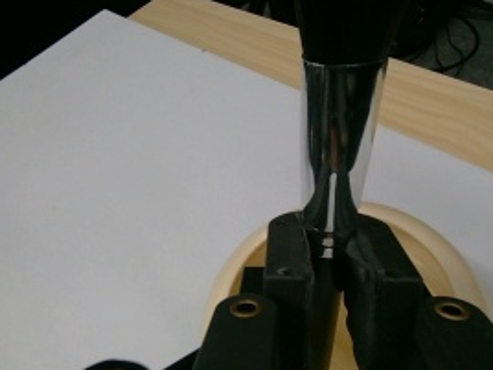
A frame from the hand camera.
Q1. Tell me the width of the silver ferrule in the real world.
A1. Maybe 0.014 m.

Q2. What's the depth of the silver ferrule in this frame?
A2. 0.071 m, roughly.

